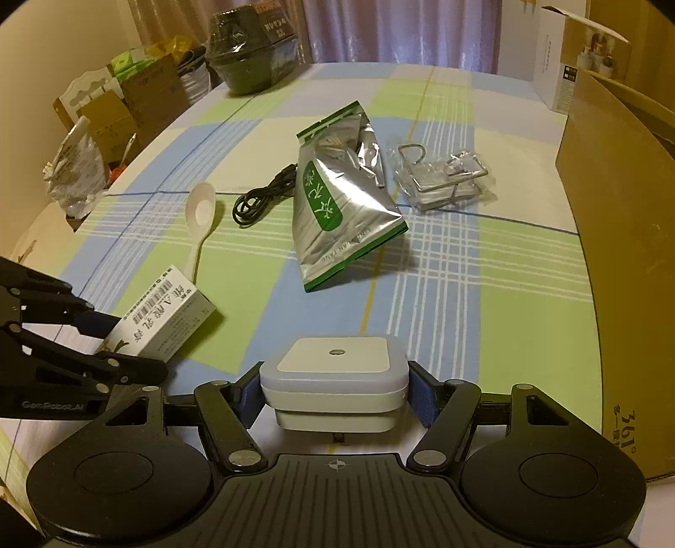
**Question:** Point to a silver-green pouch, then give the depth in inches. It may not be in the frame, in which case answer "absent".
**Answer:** 333,206, 8.5 inches

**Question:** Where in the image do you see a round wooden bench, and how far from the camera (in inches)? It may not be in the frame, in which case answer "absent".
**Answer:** absent

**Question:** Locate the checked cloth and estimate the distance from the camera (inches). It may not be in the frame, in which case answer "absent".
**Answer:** 485,295, 7.9 inches

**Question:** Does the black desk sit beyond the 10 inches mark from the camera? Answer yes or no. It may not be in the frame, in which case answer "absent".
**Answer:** absent

